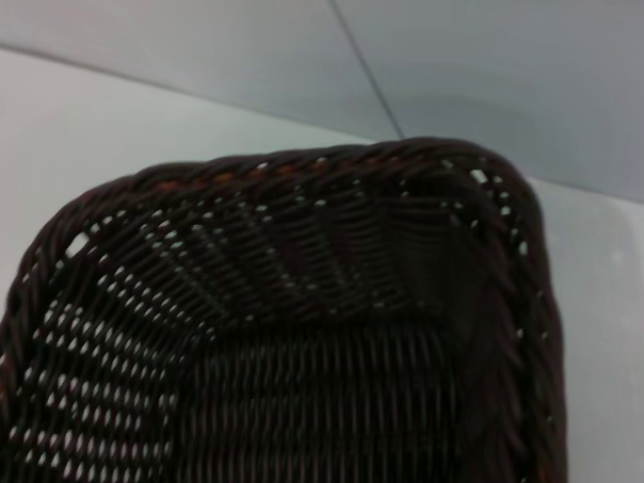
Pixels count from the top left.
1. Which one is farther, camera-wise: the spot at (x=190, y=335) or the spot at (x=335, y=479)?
The spot at (x=190, y=335)
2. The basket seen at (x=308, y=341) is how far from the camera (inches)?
14 in
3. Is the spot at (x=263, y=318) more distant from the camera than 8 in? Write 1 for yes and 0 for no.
1
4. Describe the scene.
A dark brown woven basket with a braided rim fills much of the view, and nothing can be seen inside it. It is in front of plain, pale surfaces, with a thin dark line running across the grey area at the top. The image is slightly blurry.
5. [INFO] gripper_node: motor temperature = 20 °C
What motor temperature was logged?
20 °C
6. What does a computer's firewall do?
Filters network traffic
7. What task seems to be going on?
Unclear; perhaps handling a basket
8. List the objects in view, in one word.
Basket
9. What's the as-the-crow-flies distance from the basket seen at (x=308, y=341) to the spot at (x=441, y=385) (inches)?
3 in
